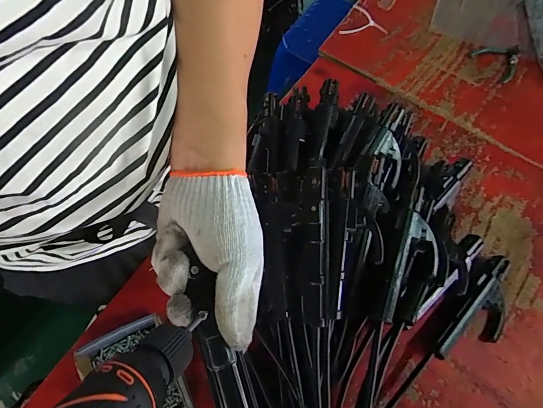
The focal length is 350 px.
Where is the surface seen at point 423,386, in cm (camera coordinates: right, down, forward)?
(21.7, 26.2, 52.6)

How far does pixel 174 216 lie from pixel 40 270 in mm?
235

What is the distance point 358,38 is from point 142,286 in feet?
2.305

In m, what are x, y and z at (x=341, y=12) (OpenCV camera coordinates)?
(0.231, -0.641, 1.198)

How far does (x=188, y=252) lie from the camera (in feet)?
0.890

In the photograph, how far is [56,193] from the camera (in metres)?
0.240

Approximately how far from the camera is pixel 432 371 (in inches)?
21.00

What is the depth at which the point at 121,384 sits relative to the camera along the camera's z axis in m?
0.162

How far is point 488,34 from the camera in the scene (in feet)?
2.771

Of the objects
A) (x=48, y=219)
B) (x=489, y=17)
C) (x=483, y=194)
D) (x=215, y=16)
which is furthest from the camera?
(x=489, y=17)

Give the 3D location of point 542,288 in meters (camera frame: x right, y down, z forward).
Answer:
(0.442, 0.139, 0.617)

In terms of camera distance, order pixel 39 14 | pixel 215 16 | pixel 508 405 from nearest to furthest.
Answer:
pixel 39 14 → pixel 215 16 → pixel 508 405

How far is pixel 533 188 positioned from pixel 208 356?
26.53 inches

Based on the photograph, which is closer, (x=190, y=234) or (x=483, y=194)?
(x=190, y=234)

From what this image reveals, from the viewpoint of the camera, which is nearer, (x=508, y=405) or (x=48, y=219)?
(x=48, y=219)

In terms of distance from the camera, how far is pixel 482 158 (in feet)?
2.304

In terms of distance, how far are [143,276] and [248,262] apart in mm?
349

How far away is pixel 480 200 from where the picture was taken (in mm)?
658

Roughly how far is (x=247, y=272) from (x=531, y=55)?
0.900m

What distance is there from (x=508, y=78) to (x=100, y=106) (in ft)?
2.762

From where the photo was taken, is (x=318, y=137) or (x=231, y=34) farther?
(x=318, y=137)

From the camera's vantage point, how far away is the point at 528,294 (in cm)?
59.3

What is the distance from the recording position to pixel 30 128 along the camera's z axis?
0.206 m
